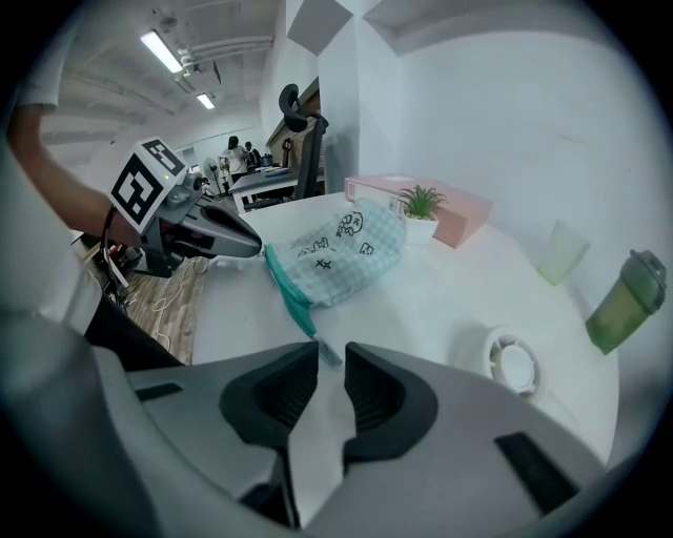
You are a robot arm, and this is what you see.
How far away from the viewer does the spot at <261, 149> sit? 392.2 cm
What's the distance to the spot at <470, 264> from the camera position? 20.1 cm
closer one? the spot at <341, 226> / the spot at <196, 232> The spot at <196, 232>
If you stretched a string from the spot at <379, 322> straight to the spot at <261, 149>, how long would it be? 572.5 cm
